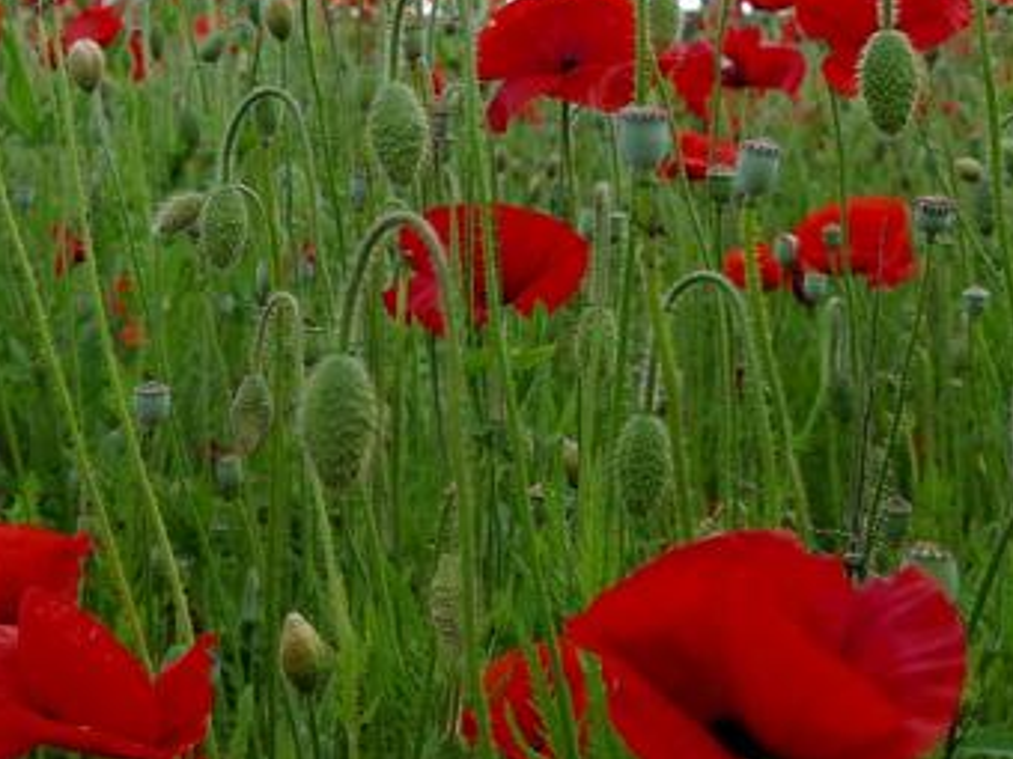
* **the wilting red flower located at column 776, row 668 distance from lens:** 39.5 cm
